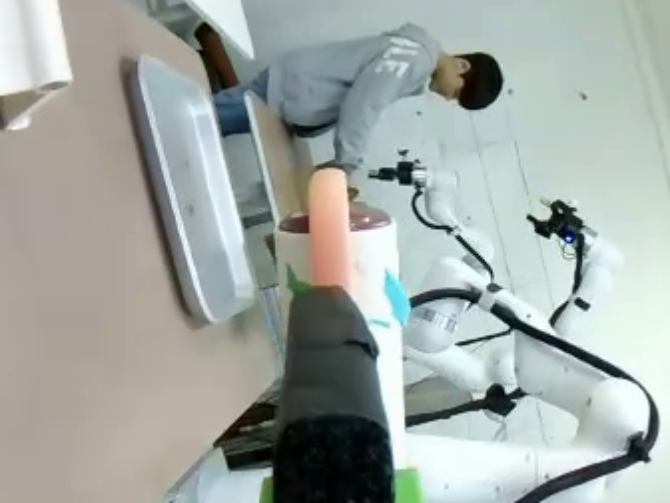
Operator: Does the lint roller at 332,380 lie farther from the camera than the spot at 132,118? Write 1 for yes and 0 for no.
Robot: 0
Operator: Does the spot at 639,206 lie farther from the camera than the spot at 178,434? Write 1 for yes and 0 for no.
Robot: 1
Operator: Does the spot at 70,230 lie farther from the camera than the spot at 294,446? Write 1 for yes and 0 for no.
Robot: 1
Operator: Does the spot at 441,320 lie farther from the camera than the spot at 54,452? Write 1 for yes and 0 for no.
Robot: 1
